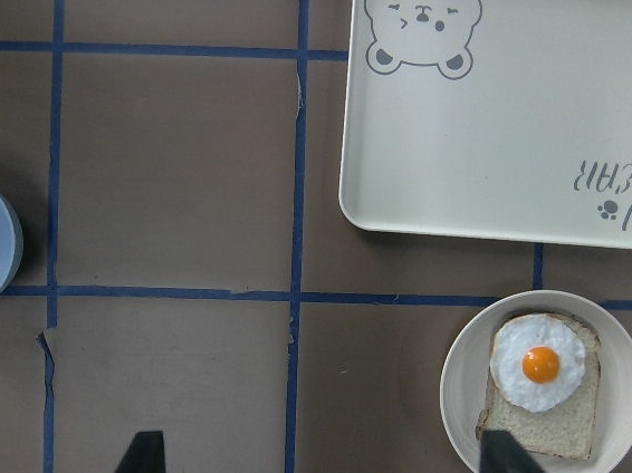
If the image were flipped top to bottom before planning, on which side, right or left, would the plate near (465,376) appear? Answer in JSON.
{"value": "right"}
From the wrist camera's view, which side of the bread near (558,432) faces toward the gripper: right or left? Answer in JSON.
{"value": "left"}
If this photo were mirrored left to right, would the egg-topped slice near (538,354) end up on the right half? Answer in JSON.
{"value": "no"}
